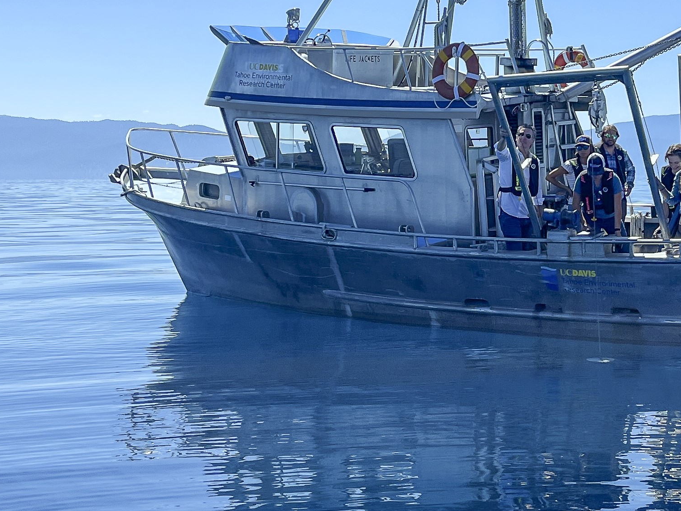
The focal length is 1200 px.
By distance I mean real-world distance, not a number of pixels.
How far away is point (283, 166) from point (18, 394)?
6482mm

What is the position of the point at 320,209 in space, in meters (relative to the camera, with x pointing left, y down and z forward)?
(0.30, -0.73, 19.04)

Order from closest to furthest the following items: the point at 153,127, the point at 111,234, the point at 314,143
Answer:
the point at 314,143, the point at 153,127, the point at 111,234

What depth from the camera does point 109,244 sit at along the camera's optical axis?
135ft

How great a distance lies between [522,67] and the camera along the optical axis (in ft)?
60.5

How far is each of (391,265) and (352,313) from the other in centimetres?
155

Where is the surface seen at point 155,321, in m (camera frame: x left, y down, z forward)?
(3.18, 1.14, 21.03)

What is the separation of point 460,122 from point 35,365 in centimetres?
680

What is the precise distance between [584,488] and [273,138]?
11.0 meters

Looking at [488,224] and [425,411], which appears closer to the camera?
[425,411]

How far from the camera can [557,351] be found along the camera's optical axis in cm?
1625

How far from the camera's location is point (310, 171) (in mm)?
19040

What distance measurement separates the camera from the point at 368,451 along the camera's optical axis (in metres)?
11.0

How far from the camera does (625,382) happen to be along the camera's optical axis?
1414 cm

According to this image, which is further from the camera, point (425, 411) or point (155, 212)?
point (155, 212)

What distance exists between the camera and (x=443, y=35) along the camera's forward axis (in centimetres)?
1828

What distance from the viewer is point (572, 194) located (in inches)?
648

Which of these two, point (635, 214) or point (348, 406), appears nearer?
point (348, 406)

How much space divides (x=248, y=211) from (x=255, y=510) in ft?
37.6

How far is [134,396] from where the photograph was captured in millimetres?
14166

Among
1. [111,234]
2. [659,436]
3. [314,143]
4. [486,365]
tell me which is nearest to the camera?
[659,436]

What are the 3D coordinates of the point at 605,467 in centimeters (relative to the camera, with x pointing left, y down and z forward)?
(-226, 181, 1014)

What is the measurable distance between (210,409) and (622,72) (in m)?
6.72
